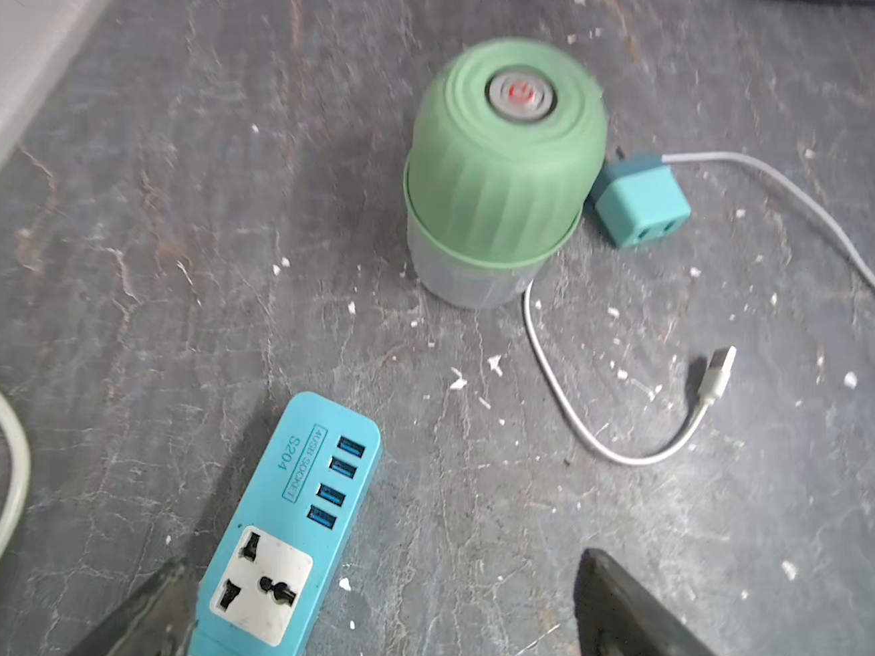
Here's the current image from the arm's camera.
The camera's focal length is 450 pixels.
Tell me the width of the mint green grinder in the real world. Measure in cm.
Answer: 8 cm
Distance of the mint green grinder from the lens, in cm?
Answer: 17 cm
